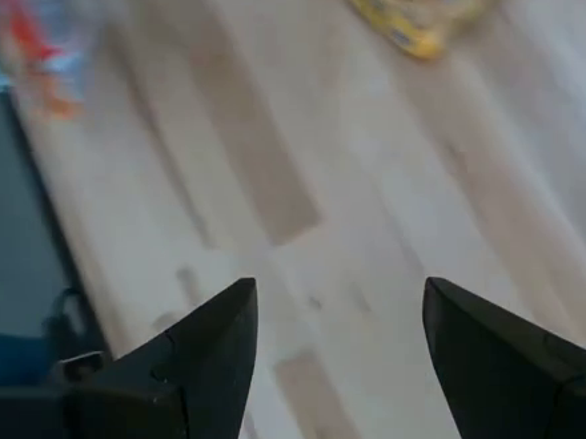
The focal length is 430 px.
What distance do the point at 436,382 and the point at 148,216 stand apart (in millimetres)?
261

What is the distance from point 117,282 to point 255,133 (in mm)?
184

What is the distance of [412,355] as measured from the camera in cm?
27.9

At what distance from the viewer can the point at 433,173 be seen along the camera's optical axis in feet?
0.906

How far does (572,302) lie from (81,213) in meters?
0.396

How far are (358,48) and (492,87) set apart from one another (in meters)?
0.092

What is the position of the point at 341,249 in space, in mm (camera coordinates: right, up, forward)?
(34, -21, 301)

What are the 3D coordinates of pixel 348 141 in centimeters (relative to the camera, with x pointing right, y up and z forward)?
(3.9, 5.4, 30.0)

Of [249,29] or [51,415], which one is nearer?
[51,415]

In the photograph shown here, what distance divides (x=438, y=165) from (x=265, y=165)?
4.93 inches

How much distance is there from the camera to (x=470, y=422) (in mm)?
82

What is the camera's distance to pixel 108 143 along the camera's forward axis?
15.39 inches

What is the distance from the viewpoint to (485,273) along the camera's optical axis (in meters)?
0.262

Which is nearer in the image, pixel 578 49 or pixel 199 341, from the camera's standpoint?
pixel 199 341

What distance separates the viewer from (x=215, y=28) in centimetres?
34.6

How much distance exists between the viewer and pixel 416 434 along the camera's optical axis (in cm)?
27.7

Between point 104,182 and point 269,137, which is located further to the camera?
point 104,182

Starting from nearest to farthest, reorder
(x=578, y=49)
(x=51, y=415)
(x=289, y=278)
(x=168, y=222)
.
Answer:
(x=51, y=415)
(x=578, y=49)
(x=289, y=278)
(x=168, y=222)

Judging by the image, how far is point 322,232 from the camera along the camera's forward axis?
307 mm

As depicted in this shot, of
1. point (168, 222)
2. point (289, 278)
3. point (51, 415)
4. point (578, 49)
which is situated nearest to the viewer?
point (51, 415)

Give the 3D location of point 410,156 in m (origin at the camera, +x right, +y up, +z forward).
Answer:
(0.078, 0.042, 0.282)

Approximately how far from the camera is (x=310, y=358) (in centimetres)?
30.9

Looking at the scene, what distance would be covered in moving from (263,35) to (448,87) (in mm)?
145
